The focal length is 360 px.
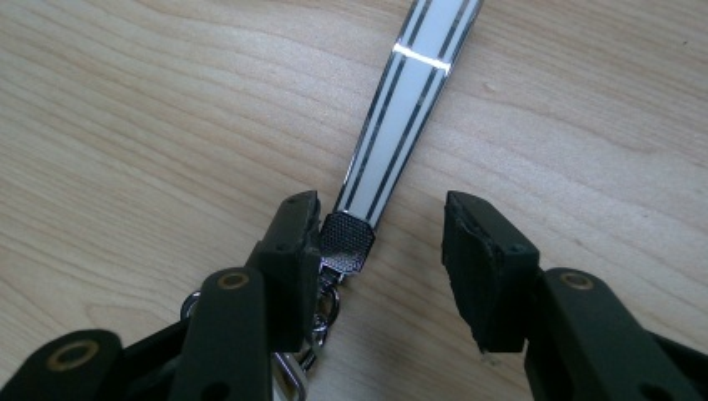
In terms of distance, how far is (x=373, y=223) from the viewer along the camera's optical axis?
101 mm

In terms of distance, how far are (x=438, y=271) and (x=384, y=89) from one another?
0.192ft

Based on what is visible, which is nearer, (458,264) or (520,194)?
(458,264)

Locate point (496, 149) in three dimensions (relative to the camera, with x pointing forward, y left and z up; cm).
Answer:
(11.4, -4.5, 1.6)

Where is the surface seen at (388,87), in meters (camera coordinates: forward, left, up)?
(0.102, -0.010, 0.032)

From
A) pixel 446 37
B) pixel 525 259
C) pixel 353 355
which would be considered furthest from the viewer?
pixel 353 355

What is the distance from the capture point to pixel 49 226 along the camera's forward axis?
132 millimetres

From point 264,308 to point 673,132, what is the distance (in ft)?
0.414

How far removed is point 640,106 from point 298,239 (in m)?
0.110

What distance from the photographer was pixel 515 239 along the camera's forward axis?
7.2 cm

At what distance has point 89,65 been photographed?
131mm

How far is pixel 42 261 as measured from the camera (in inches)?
5.22

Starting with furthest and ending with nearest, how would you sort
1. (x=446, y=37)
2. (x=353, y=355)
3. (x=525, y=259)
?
(x=353, y=355) → (x=446, y=37) → (x=525, y=259)

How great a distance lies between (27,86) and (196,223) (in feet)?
0.273

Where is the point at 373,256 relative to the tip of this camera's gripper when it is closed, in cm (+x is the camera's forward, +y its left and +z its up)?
(0.6, 0.2, -1.2)

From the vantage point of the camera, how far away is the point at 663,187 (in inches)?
4.25

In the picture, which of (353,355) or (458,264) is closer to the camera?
(458,264)

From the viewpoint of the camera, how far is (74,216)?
131 mm

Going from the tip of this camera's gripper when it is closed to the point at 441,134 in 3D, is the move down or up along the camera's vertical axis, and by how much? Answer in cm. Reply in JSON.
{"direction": "up", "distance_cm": 2.7}

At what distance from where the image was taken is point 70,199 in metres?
0.131

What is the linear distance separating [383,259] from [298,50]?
0.246 ft

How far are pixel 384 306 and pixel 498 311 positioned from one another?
0.052 m

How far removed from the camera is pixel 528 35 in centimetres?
11.3

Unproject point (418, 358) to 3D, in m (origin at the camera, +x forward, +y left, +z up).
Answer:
(0.117, -0.021, -0.051)

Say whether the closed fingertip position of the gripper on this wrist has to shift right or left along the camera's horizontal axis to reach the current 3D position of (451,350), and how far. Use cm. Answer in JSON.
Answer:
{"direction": "right", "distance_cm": 2.3}

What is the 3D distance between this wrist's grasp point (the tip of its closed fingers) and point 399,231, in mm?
9

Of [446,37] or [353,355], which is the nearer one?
[446,37]
